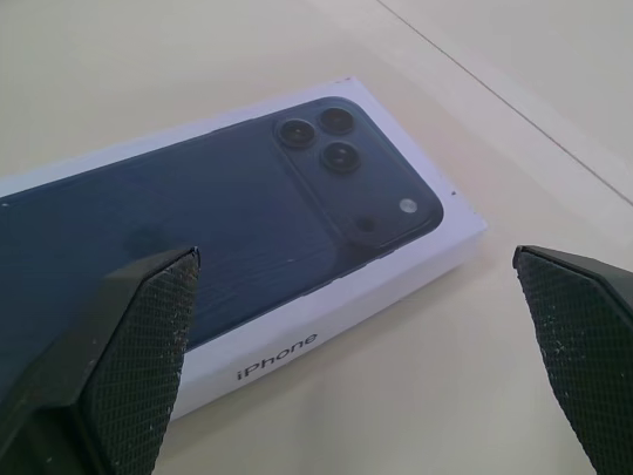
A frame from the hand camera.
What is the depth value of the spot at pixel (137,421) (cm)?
From the viewpoint of this photo, the spot at pixel (137,421) is 6.9 cm away.

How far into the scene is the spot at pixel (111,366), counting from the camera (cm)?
Seen from the camera, the spot at pixel (111,366) lies at a depth of 6.2 cm.

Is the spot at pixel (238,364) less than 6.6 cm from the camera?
no

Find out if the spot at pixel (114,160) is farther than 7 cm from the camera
yes

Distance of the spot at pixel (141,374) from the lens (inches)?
Along the camera's viewing axis, the spot at pixel (141,374) is 2.8 in out.

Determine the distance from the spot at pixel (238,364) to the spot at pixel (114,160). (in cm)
Taking depth into account, the spot at pixel (238,364) and the spot at pixel (114,160) are 8.8 cm apart.

